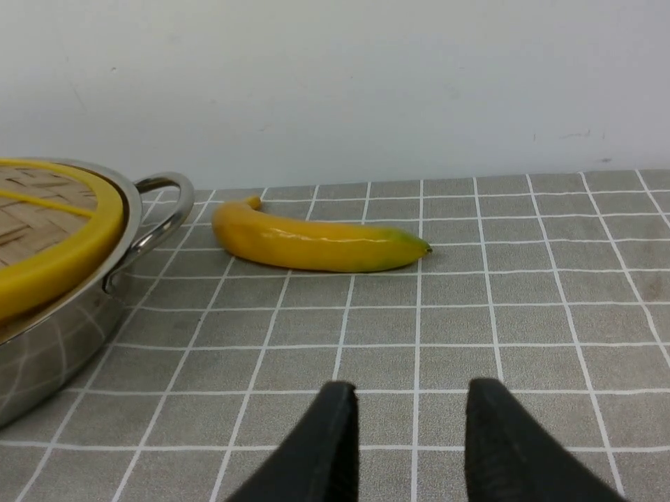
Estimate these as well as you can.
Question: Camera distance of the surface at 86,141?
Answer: Roughly 61.0cm

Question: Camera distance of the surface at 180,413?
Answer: Roughly 35.1cm

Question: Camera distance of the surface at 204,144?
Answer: Roughly 59.8cm

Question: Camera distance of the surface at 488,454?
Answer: Roughly 9.4cm

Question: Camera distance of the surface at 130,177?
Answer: Roughly 62.8cm

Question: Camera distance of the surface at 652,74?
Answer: Roughly 50.9cm

